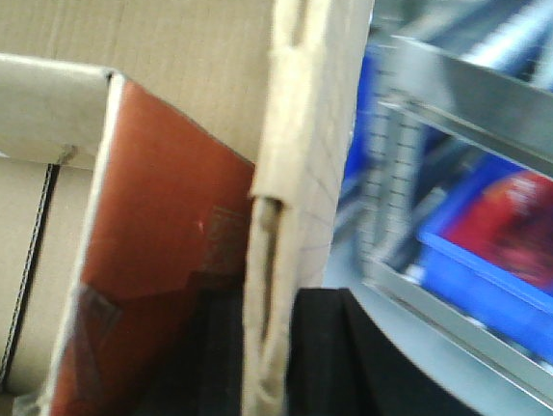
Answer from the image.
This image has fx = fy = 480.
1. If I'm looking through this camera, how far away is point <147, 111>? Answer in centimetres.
Roughly 9.6 centimetres.
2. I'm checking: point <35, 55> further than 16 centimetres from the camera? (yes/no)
Yes.
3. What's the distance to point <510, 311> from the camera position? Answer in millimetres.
Depth: 864 millimetres.
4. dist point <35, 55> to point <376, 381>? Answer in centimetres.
Around 29.9 centimetres, point to point.
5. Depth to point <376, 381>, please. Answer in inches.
Roughly 2.9 inches from the viewpoint.
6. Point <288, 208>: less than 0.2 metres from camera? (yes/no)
Yes.
